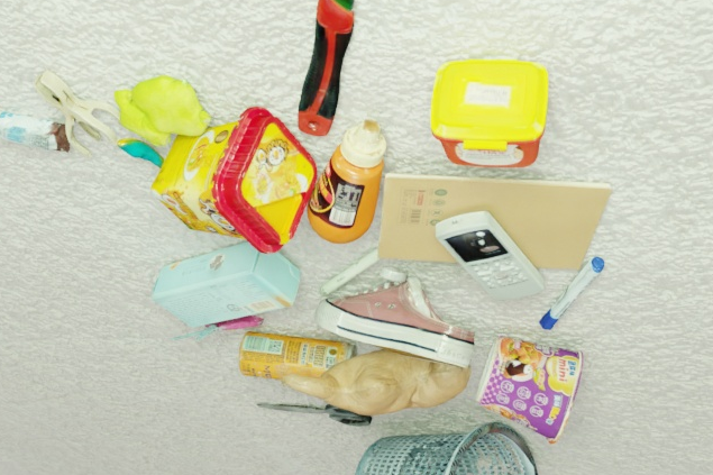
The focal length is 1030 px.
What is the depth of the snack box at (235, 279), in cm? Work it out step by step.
Edges: (152, 298), (298, 268)
Real span ≈ 17.7 cm
Span in pixels = √((298 - 152)² + (298 - 268)²) = 149 px
Depth = focal length × real span / span in pixels = 1030 × 17.7 / 149 = 122.4 cm
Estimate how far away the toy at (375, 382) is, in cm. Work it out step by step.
Edges: (306, 393), (469, 368)
Real span ≈ 19.5 cm
Span in pixels = √((469 - 306)² + (393 - 368)²) = 165 px
Depth = focal length × real span / span in pixels = 1030 × 19.5 / 165 = 121.7 cm
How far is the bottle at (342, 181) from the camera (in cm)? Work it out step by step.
Edges: (366, 119), (341, 243)
Real span ≈ 12.1 cm
Span in pixels = √((366 - 341)² + (243 - 119)²) = 126 px
Depth = focal length × real span / span in pixels = 1030 × 12.1 / 126 = 98.9 cm
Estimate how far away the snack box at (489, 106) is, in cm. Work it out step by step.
Edges: (430, 112), (547, 112)
Real span ≈ 9.8 cm
Span in pixels = 547 - 430 = 117 px
Depth = focal length × real span / span in pixels = 1030 × 9.8 / 117 = 86.3 cm
